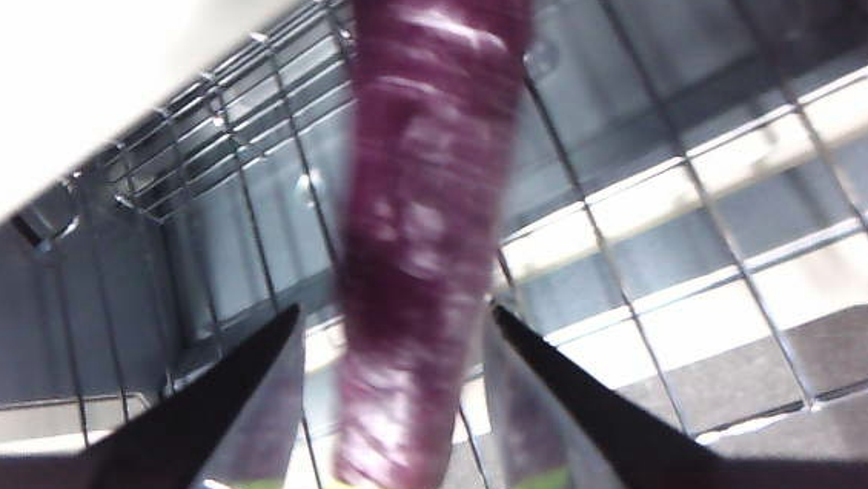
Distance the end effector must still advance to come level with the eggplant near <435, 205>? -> 0.9 cm
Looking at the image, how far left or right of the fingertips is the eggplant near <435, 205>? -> 0.7 cm to the right
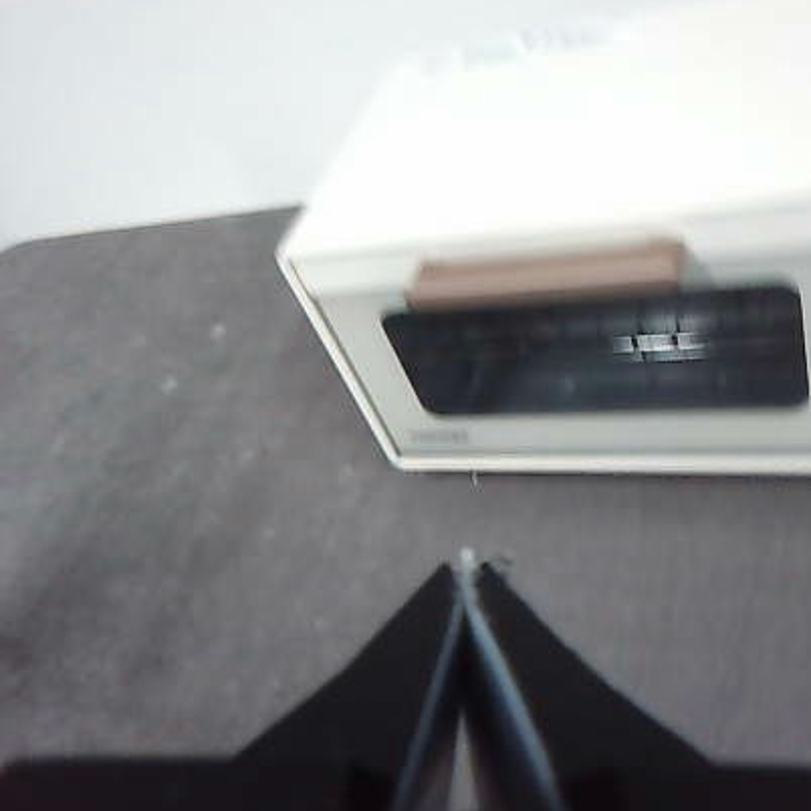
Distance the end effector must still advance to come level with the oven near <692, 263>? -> 30.4 cm
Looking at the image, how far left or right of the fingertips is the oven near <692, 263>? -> 10.5 cm to the right
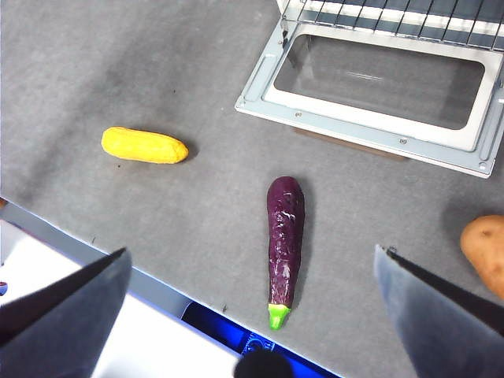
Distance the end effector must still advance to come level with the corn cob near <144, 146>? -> 35.2 cm
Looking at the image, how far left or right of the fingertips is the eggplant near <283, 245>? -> 2.8 cm to the right
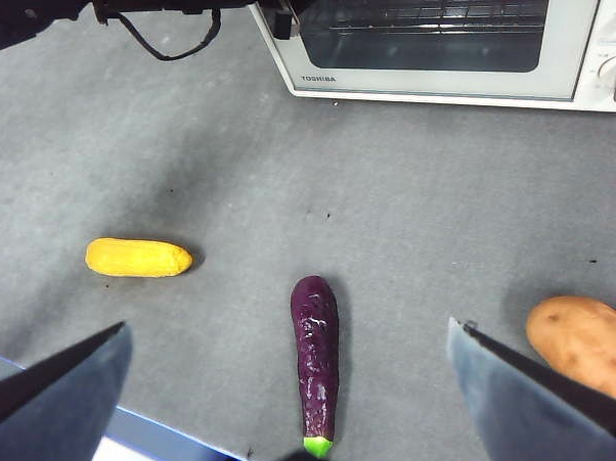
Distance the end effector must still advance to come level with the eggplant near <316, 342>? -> 23.6 cm
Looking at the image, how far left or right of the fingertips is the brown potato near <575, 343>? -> 20.1 cm to the right
